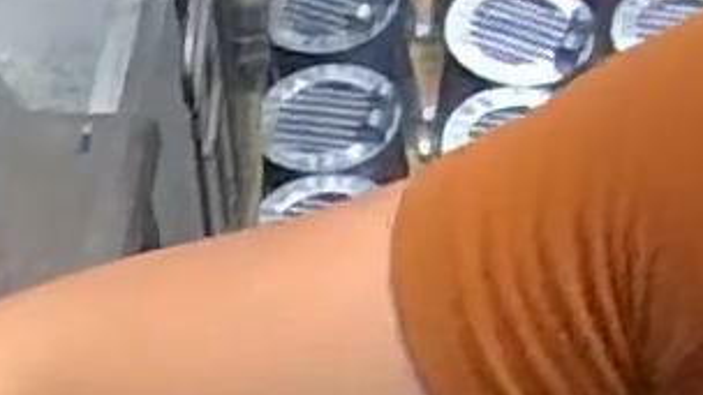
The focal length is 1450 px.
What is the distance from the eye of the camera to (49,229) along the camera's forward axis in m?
0.60

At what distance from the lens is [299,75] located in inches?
34.07

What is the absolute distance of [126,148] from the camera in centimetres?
63.0

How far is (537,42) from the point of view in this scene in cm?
87.7

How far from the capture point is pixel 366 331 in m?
0.33

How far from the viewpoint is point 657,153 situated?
28.7 cm

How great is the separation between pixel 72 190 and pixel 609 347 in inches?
14.50

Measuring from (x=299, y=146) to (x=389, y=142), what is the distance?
0.169 ft

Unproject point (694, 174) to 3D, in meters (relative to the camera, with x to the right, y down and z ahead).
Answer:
(0.064, -0.004, 0.277)

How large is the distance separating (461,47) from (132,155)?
290mm

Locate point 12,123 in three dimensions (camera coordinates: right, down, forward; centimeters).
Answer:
(-15.1, -3.3, 63.9)

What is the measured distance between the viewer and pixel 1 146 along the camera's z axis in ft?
2.06

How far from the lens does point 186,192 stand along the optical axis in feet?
2.16

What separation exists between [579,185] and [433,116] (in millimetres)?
643

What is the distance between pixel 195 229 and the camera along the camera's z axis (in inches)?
26.21

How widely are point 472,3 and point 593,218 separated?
594 mm

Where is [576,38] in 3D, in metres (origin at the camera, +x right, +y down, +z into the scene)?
(0.133, -0.094, 0.882)

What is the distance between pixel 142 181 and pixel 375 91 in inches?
9.55
